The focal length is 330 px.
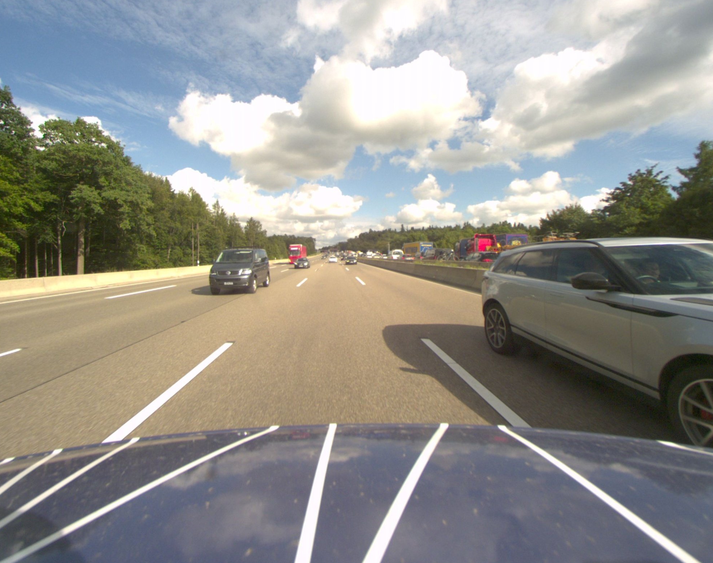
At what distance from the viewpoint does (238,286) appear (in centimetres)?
1322

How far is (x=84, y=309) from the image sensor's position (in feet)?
36.0

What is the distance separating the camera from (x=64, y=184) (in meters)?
43.7

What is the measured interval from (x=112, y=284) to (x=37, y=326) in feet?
45.8

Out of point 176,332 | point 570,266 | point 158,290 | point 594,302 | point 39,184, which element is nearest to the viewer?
point 594,302

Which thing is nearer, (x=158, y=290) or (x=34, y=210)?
(x=158, y=290)

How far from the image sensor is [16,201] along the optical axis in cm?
3178

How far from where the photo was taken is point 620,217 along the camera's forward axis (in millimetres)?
41741

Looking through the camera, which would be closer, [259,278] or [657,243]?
[259,278]

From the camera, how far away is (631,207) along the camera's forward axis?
4215 cm

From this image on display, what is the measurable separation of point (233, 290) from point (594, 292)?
15.1 metres

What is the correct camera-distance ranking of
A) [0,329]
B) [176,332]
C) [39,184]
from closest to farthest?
[176,332]
[0,329]
[39,184]

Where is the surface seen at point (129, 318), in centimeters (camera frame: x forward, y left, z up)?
(928, 672, -108)

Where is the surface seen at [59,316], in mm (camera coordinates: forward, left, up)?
(9813, 9426, -1096)

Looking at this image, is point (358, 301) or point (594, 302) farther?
point (358, 301)

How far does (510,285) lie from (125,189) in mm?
51959

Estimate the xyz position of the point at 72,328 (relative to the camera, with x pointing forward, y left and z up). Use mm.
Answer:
(8056, 7361, -1202)

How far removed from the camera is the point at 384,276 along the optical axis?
24.6 metres

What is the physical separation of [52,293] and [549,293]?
21.0 m

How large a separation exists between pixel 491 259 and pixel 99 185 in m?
57.4

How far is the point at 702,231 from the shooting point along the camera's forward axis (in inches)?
1315

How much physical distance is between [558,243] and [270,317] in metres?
24.0

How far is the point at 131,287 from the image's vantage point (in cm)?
1949
